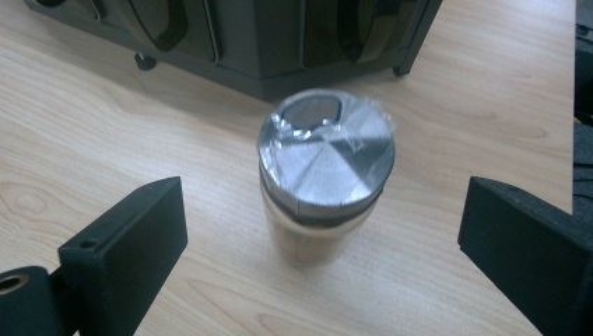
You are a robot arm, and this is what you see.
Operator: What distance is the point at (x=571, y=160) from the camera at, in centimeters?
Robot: 24.0 centimeters.
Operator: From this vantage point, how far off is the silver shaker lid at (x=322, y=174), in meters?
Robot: 0.113 meters.
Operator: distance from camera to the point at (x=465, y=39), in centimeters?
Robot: 30.0 centimeters.
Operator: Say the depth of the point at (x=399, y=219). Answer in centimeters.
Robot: 21.5 centimeters.
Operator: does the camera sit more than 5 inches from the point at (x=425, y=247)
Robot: Yep.
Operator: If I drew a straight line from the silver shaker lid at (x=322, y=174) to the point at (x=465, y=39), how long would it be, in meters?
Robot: 0.276 meters.
